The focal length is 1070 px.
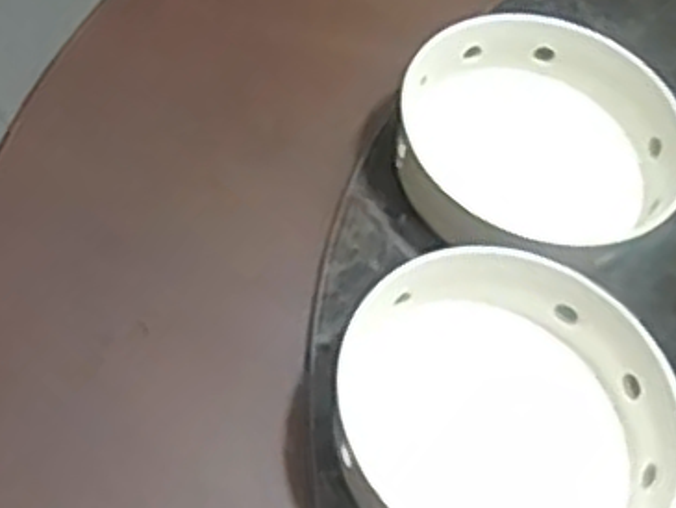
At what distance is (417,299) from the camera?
835 mm

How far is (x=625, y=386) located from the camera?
0.831 metres

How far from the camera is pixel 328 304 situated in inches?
33.80

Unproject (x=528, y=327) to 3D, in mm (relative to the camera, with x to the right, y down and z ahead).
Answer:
(144, 54, 864)

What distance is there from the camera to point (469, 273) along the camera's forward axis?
32.99 inches

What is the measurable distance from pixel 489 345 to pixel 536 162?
0.174m

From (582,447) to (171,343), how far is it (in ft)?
1.066

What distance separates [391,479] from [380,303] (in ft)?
0.429

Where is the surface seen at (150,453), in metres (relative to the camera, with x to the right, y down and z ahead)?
(-0.139, 0.147, 0.803)

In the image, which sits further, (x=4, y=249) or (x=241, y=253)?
(x=241, y=253)

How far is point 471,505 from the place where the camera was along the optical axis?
753 millimetres

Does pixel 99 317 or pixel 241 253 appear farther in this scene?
pixel 241 253

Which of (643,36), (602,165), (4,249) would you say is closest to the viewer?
(4,249)

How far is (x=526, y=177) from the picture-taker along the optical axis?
0.908 meters

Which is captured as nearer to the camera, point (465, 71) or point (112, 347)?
point (112, 347)

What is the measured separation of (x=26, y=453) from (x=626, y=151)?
1.839 feet

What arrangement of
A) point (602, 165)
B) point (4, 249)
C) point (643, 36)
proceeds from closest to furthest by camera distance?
point (4, 249) < point (602, 165) < point (643, 36)

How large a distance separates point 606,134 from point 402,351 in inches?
11.98

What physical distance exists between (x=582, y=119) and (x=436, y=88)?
0.134 metres

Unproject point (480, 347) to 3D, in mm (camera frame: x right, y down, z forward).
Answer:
(105, 69, 841)

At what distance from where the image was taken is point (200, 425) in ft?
2.751

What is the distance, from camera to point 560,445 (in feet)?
2.693

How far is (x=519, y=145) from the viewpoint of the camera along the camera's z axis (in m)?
0.928
